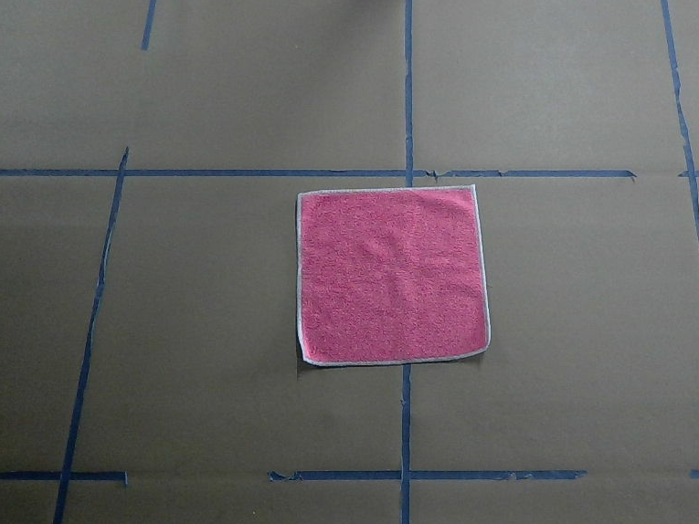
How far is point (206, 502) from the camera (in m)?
0.740
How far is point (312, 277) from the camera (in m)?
0.841
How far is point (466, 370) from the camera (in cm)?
80.0
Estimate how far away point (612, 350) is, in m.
0.815
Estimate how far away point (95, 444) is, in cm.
76.3
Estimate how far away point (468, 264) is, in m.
0.848
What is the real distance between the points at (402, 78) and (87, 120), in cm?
46.2
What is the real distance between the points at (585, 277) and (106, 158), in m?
0.682
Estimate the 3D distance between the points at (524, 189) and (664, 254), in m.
0.207
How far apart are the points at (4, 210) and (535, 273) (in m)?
0.722
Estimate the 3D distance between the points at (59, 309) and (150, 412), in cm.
18.6
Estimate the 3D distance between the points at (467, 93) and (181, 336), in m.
0.521
